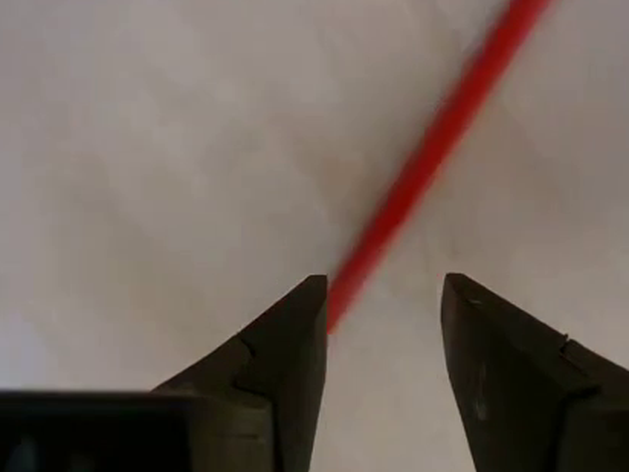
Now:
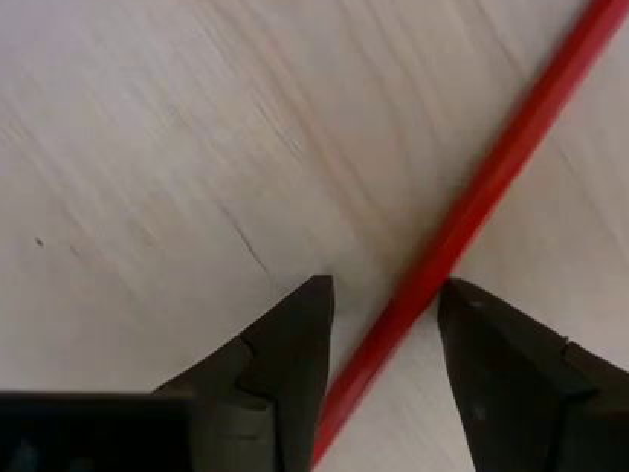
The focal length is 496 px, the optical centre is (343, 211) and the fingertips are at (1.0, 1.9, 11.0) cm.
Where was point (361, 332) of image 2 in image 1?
[338, 266]
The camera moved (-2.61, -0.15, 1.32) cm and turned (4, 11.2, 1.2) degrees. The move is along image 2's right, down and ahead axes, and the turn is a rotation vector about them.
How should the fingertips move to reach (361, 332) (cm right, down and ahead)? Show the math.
In image 1: (338, 266)
Lens distortion: small
With the camera's turn undone = (338, 266) rotated by (-4, -11.2, -1.2) degrees = (241, 304)
Parallax in x = 241 - 361 = -120 px
Pixels from centre = 241 - 343 = -102 px
Depth = (focal length × move right - pixels from centre × move ahead) / parallax = (496 × (-2.61) - (-102) × 1.32) / (-120) = (-1294.56 - (-134.64)) / (-120) = -1159.92 / (-120) = 9.7 cm
Right of the camera = (x - centre x) × depth / focal length = (361 - 343) × 9.7 / 496 = 0.4 cm
Down from the camera = (y - centre y) × depth / focal length = (332 - 211) × 9.7 / 496 = 2.4 cm
Offset = (right, down, depth) - fingertips = (0.4, 2.4, 9.7) - (1.0, 1.9, 11.0) = (-0.6, 0.5, -1.3) cm
Between the fingers? yes
